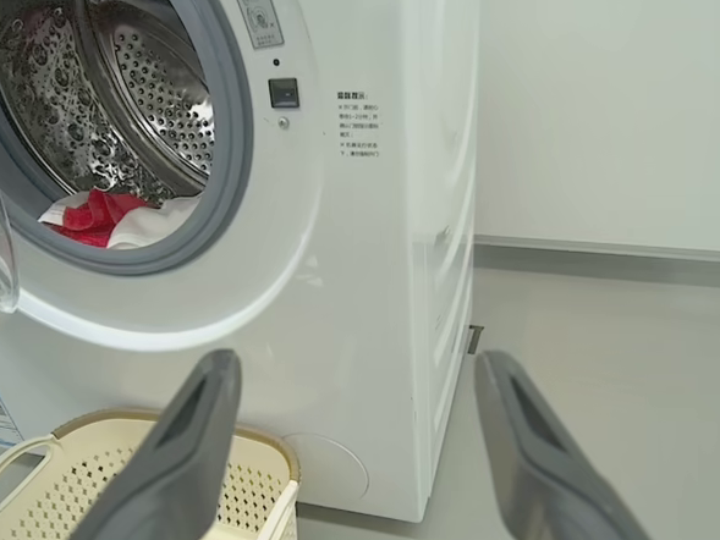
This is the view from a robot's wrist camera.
Going straight from the washing machine at pixel 383,242 to the cream basket at pixel 39,499 covers 16.9 inches.
The spot at pixel 334,458 appears at a camera distance of 23.1 inches.
Relative to the camera, the red garment at pixel 94,213 sits at a depth of 23.9 inches.
In this image, the depth of the spot at pixel 296,343 is roughly 21.1 inches.
The camera sees the cream basket at pixel 39,499 at a depth of 22.2 inches.
The actual distance between the spot at pixel 165,318 and the red garment at pixel 94,213 is close to 5.3 inches.
The straight-line distance between the spot at pixel 440,310 and the spot at pixel 290,139 is 9.3 inches.
The scene depth at the washing machine at pixel 383,242 is 18.7 inches.
